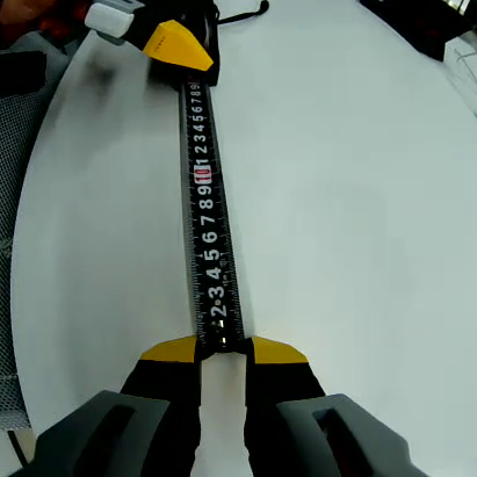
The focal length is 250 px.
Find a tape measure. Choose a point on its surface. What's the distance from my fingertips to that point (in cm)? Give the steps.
Where the fingertips would meet: pixel (231, 328), depth ≈ 12.5 cm
Tape measure: pixel (212, 274), depth ≈ 11.7 cm
Forward = object depth - fingertip depth = 11.7 - 12.5 = -0.8 cm
Right of the fingertips ≈ -0.9 cm
Down from the fingertips ≈ -3.3 cm
Straight-line distance = √(forward² + right² + down²) = √((-0.8)² + (-0.9)² + (-3.3)²) = 3.5 cm
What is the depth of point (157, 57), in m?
0.152
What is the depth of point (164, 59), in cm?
15.4
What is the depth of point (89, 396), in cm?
11.2
